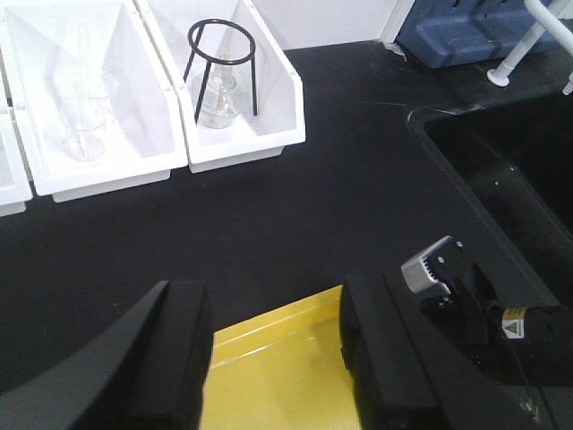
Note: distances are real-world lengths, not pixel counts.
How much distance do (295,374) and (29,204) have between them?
0.340 m

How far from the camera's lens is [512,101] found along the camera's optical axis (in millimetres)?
836

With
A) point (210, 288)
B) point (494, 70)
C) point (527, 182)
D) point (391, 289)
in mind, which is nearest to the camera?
point (391, 289)

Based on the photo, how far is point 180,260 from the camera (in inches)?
19.46

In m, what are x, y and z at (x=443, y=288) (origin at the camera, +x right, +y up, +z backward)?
(0.132, -0.070, -0.349)

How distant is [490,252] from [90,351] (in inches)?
24.36

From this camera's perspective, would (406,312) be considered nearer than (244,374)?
Yes

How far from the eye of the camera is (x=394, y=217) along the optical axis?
1.978 ft

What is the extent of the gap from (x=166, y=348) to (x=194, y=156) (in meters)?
0.428

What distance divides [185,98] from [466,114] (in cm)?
52.8

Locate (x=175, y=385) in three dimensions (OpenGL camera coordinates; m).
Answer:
(-0.018, -0.033, -0.079)

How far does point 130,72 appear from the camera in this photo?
575 millimetres

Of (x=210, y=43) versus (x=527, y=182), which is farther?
(x=527, y=182)

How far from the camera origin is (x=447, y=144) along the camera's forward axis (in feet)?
2.695

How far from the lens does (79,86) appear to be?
0.591 metres

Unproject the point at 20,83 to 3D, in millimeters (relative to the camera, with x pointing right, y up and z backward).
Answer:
(-255, 115, -442)

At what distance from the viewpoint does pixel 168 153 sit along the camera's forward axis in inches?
19.95

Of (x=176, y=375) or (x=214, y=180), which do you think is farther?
(x=214, y=180)

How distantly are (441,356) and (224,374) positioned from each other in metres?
0.388

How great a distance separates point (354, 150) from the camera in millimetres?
660

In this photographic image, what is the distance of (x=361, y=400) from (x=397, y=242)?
50.8 centimetres

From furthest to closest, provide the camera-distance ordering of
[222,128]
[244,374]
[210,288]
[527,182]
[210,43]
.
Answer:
[527,182] > [222,128] > [210,43] > [210,288] > [244,374]

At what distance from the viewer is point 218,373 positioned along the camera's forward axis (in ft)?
1.422
